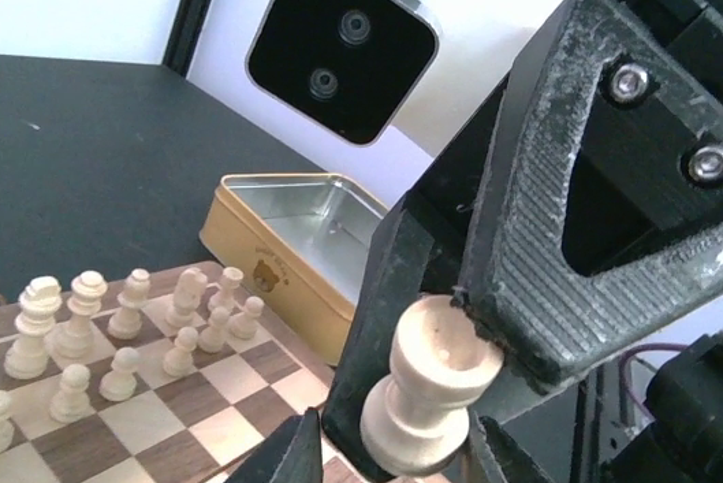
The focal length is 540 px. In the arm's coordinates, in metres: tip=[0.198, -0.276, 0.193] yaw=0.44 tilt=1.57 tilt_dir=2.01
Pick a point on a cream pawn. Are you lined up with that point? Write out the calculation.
Cream pawn: at (428, 401)
Where the gripper would land, going straight down: (392, 445)
Error right in the image ≈ -0.008 m, ignoring height (the point only appears right of the landing spot because of the viewpoint)
Error up in the image ≈ -0.020 m, ignoring height (the point only appears above the landing spot because of the viewpoint)
Image right, in the arm's axes = (cos(yaw), sin(yaw)) = (cos(0.44), sin(0.44)) = (0.905, 0.426)
Image up, in the arm's axes = (-sin(yaw), cos(yaw)) = (-0.426, 0.905)
Move = error right × image right + error up × image up = -0.008 × (0.905, 0.426) + (-0.020) × (-0.426, 0.905) = (0.001, -0.022) m
Target = tip + move = (0.198, -0.276) + (0.001, -0.022) = (0.199, -0.298) m
Distance to move = √(0.001² + (-0.022)²) = 0.022 m
Lined up (within 0.02 m)? 0.022 ≥ 0.02, so no
